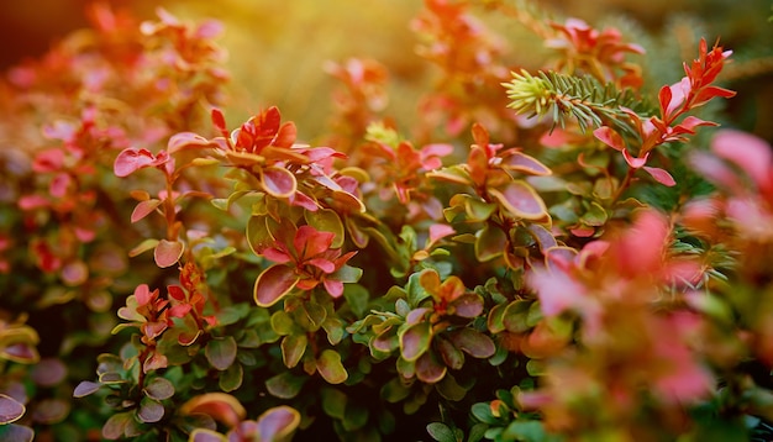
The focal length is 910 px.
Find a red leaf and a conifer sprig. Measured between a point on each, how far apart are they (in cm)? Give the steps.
Red leaf: at (525, 164), depth ≈ 34.8 cm
Conifer sprig: at (572, 100), depth ≈ 34.5 cm
Offset in the image plane ≈ 3.0 cm
Depth offset = 34.8 − 34.5 = 0.3 cm
Straight-line distance = √(offset in the image plane² + depth offset²) = √(3.0² + 0.3²) = 3.0 cm
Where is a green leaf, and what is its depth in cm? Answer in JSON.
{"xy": [521, 200], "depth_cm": 33.2}
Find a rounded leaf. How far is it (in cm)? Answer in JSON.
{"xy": [216, 408], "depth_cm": 27.9}
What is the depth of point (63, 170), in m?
0.424
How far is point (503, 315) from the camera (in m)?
0.331
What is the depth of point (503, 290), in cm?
35.2
